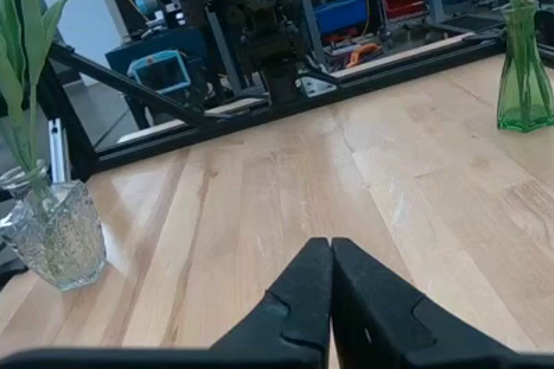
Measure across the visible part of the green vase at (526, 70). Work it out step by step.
Real size ≈ 12.8 cm
Endpoints: (526, 3), (526, 131)
Size in pixels = 131 - 3 = 128 px
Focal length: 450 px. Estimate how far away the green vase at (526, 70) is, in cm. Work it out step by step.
Depth = focal length · real size / size in pixels = 450 · 12.8 / 128 = 45.0 cm
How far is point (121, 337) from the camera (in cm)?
36.7
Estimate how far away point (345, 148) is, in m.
0.566
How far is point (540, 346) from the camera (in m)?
0.256
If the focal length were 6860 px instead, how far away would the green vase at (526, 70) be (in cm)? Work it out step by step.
Depth = focal length · real size / size in pixels = 6860 · 12.8 / 128 = 686.0 cm
